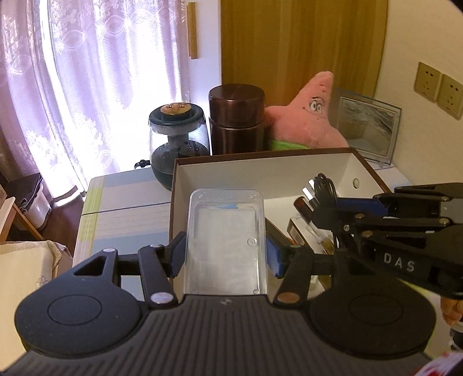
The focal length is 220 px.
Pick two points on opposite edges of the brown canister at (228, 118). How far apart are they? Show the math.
Physical span ≈ 10.3 cm
Opposite edges: (209, 119), (264, 117)
Span in pixels = sqrt((264 - 209)^2 + (119 - 117)^2) = 55 px
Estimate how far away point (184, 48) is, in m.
1.05
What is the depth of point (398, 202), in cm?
14.3
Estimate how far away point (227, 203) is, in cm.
16.0
